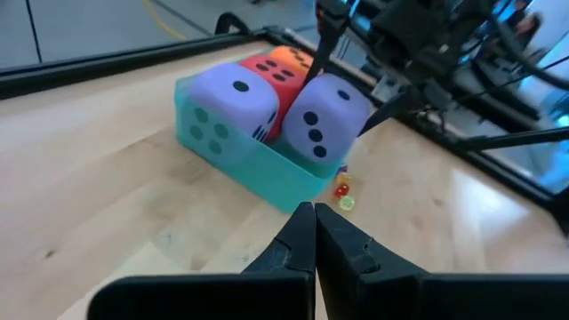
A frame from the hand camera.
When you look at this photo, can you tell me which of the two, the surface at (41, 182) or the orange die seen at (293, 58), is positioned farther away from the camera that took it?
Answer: The orange die seen at (293, 58) is further away.
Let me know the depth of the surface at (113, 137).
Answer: Around 29.2 cm.
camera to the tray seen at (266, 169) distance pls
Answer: It's about 27.9 cm away.
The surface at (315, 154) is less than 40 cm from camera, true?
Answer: yes
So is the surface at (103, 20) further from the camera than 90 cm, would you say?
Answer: yes
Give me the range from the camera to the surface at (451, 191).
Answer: 48.8 cm, roughly.
